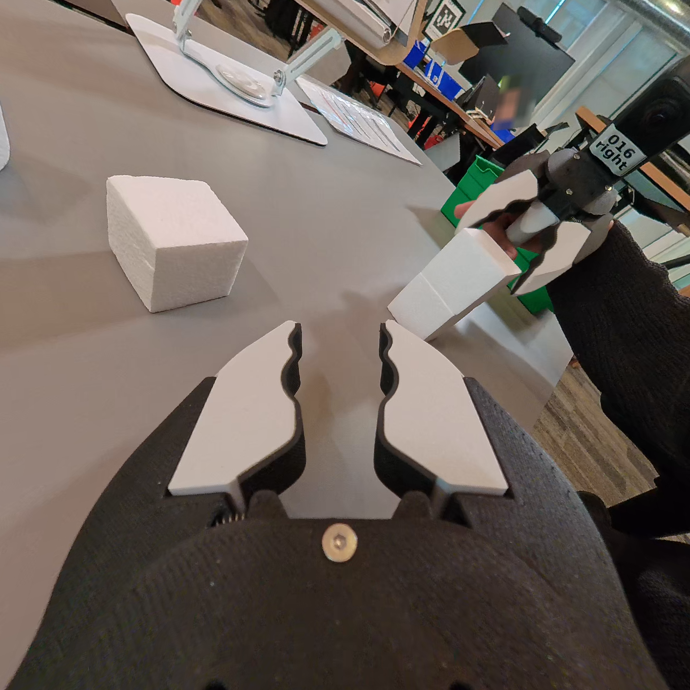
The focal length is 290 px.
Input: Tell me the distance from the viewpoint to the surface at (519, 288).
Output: 24.3cm.
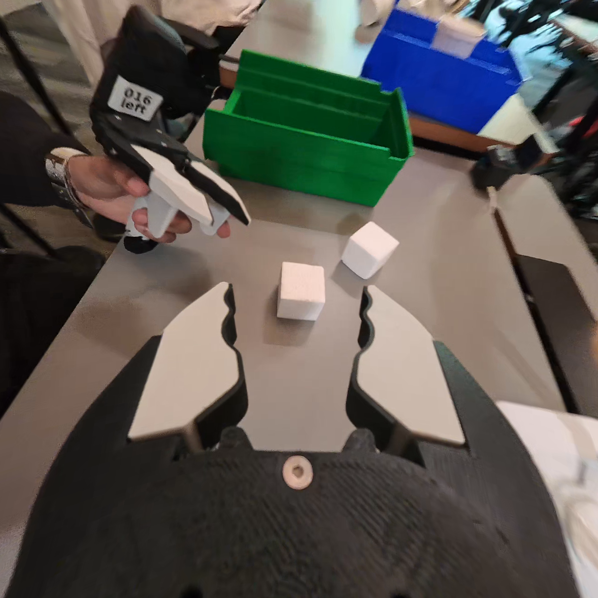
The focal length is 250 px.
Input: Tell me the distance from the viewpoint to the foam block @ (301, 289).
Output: 27.1cm.
